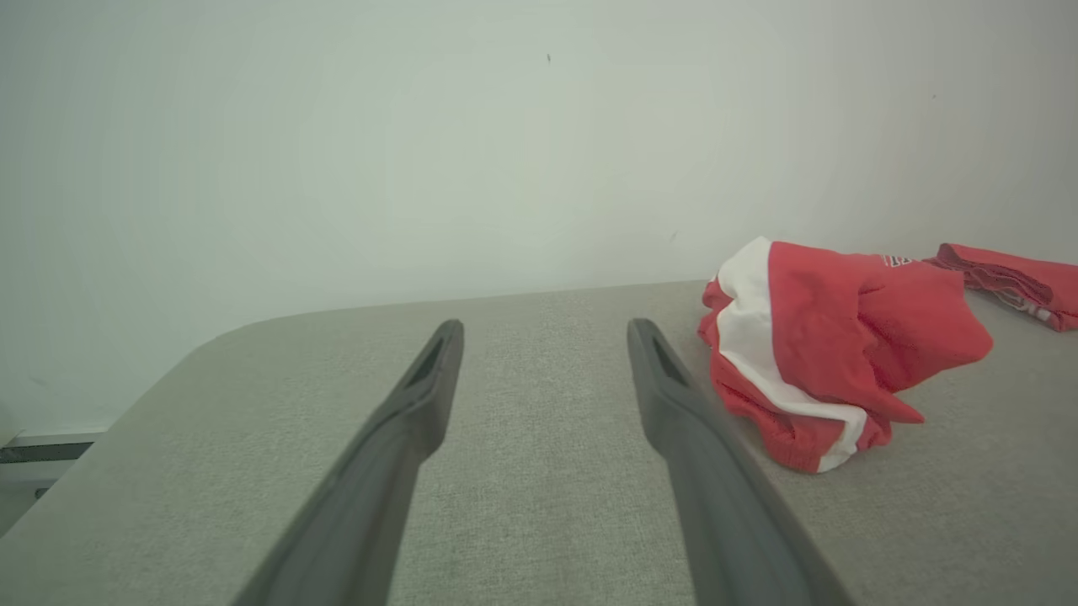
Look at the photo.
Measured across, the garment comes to 159 mm.
